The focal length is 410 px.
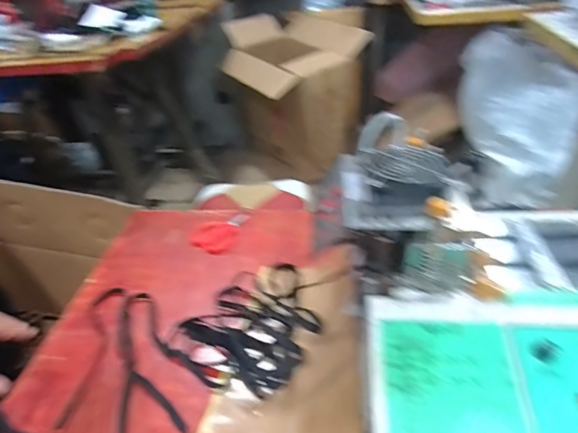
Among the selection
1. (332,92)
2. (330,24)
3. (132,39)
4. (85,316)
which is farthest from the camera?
(330,24)

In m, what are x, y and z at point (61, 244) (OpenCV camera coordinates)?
(-0.633, 0.079, 1.114)

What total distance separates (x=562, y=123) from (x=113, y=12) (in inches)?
59.42

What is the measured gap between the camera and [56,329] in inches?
25.41

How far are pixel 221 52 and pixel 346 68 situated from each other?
617mm

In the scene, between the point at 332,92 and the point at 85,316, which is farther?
the point at 332,92

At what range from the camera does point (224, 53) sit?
6.478ft

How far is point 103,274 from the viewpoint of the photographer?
75.9 cm

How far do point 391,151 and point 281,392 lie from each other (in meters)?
0.330

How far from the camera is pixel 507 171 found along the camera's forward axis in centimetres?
152.5

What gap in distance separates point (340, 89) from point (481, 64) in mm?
550

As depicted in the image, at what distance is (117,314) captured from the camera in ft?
2.171

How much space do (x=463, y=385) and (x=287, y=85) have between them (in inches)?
56.79

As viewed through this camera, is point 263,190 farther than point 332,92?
No

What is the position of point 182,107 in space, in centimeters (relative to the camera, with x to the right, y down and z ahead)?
(-52.2, -53.3, 201.0)

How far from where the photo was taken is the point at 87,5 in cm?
130.4

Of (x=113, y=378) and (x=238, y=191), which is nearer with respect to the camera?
(x=113, y=378)

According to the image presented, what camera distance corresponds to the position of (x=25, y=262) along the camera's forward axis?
114.8 centimetres

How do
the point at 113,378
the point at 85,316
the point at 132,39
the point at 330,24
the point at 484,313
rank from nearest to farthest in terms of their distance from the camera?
the point at 484,313 < the point at 113,378 < the point at 85,316 < the point at 132,39 < the point at 330,24

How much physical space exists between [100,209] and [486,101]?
135.8 centimetres

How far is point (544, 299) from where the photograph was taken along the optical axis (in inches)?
16.25

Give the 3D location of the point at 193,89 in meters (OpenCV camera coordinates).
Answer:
(-0.464, -0.609, 1.987)

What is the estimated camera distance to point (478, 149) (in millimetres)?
1628
